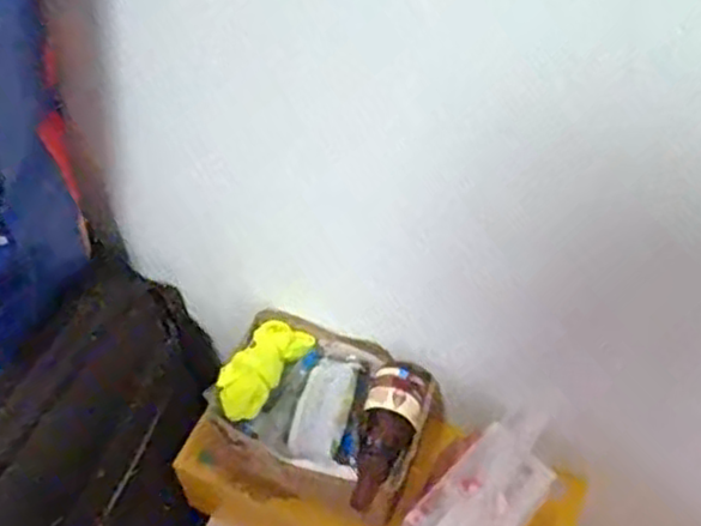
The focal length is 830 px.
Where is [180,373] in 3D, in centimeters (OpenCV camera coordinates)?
(-16.8, 10.9, 82.4)

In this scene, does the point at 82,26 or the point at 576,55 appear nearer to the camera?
the point at 82,26

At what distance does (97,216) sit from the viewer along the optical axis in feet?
2.364

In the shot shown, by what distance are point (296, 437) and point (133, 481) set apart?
0.600 feet

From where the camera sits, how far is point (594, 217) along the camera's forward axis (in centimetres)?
87.9

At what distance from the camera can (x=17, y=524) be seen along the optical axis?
2.374 ft

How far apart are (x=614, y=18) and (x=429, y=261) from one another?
12.12 inches

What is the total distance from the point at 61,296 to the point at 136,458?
0.178 metres

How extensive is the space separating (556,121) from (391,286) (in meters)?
0.246

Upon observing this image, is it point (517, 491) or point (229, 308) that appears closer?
point (517, 491)

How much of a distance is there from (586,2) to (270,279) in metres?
0.415

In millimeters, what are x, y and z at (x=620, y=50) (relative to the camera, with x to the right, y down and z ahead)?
(264, -208, 801)

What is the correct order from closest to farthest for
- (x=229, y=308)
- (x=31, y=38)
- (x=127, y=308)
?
1. (x=31, y=38)
2. (x=127, y=308)
3. (x=229, y=308)

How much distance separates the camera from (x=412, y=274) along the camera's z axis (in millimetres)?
900

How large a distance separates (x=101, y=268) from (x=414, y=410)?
306mm

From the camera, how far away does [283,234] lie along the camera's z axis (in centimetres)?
85.9

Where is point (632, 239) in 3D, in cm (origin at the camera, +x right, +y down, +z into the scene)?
(30.5, -2.6, 88.6)

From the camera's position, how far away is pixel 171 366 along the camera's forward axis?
817mm

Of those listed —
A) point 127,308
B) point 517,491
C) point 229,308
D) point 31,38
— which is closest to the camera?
point 31,38

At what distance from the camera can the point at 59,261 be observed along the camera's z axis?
2.274 ft

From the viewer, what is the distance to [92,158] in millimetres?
679

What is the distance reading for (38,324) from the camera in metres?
0.705

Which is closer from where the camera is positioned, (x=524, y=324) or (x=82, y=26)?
(x=82, y=26)
